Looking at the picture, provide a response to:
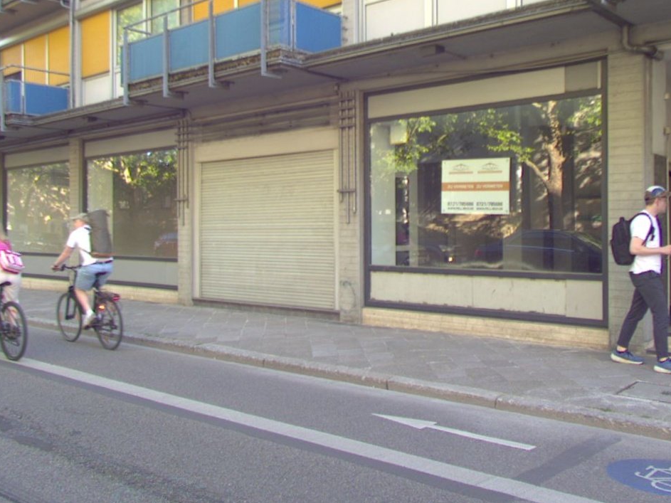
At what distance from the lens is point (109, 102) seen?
42.8 feet

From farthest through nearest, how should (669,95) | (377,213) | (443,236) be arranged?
(443,236) → (377,213) → (669,95)

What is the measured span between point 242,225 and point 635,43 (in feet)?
22.6

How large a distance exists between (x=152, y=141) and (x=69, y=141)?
3006 mm

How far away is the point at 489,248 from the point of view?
67.1 ft

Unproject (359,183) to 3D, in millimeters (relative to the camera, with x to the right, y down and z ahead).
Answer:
(356, -971, 10369)

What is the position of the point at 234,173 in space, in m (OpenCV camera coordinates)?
(-1.75, -1.32, 12.30)

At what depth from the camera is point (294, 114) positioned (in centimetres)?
1131

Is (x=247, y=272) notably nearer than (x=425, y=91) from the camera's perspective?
No

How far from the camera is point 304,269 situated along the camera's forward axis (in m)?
11.3

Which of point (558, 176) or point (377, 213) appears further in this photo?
point (558, 176)

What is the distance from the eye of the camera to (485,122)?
10.3 meters

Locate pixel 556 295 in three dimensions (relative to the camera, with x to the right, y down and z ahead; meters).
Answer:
(2.66, 0.51, 8.60)

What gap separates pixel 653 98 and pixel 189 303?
8499mm

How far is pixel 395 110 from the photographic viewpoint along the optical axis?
10010 mm

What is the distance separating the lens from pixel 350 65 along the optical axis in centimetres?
950

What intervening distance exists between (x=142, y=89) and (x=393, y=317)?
18.2 feet

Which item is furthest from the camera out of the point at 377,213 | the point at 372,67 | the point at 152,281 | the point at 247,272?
the point at 152,281

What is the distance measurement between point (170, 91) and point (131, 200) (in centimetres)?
1068

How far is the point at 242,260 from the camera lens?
12217mm

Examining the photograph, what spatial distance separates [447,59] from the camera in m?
9.24

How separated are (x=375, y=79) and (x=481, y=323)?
12.0 feet
